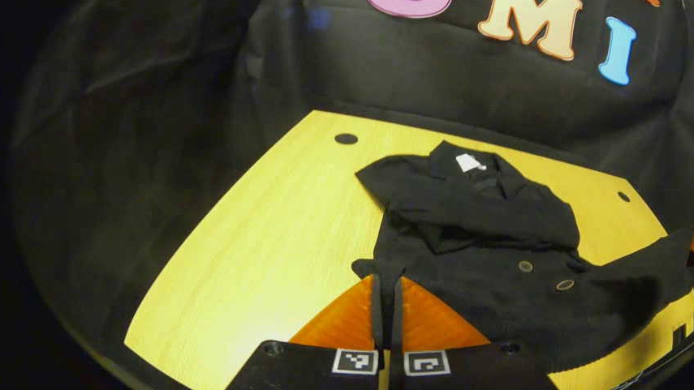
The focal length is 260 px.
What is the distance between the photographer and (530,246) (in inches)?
11.03

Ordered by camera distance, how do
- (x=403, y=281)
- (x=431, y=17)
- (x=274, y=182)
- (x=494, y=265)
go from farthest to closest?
(x=431, y=17) → (x=274, y=182) → (x=494, y=265) → (x=403, y=281)

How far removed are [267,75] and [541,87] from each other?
0.911 m

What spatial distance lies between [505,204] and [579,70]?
2.155 ft

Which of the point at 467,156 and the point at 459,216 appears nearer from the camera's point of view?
the point at 459,216

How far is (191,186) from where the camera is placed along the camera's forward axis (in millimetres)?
620

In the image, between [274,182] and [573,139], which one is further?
[573,139]

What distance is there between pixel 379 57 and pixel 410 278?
70.6cm

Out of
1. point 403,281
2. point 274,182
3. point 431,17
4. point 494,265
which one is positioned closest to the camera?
point 403,281

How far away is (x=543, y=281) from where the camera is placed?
0.244 metres

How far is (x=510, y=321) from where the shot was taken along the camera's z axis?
0.678 ft

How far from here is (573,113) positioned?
21.86 inches

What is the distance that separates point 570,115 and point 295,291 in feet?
3.056

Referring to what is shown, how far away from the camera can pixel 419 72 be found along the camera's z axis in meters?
0.666

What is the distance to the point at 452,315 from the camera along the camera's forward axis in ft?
0.312

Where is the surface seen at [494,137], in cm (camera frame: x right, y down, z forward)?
(48.7, -21.3, 73.2)

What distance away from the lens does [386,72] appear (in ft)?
2.293

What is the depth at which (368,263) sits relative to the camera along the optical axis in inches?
11.19

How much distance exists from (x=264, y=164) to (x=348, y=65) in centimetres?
50.1

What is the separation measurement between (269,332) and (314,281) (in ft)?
0.287

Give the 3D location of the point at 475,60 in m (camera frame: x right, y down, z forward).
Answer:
(0.358, -0.442, 0.578)

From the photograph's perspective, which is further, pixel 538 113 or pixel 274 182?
pixel 538 113

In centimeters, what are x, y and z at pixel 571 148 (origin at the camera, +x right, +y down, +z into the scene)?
(79.0, -17.0, 64.0)
